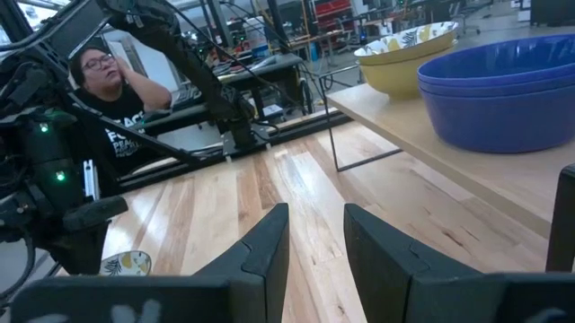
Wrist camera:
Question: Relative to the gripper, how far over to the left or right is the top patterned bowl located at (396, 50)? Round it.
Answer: That's 11 cm right.

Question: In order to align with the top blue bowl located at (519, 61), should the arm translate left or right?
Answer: Easy: right.

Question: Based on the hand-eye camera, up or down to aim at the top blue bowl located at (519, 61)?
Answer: In the picture, up.

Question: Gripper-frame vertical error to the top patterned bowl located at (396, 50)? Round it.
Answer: The gripper's vertical error to the top patterned bowl located at (396, 50), expressed in its own frame, is 6 cm up.

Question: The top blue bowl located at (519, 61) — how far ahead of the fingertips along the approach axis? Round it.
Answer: Roughly 17 cm.

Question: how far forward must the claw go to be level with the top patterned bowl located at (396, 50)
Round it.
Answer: The top patterned bowl located at (396, 50) is 24 cm ahead.

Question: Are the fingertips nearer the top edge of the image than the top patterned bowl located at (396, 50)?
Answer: No.

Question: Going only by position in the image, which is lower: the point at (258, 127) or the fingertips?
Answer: In the image, the fingertips appear lower than the point at (258, 127).

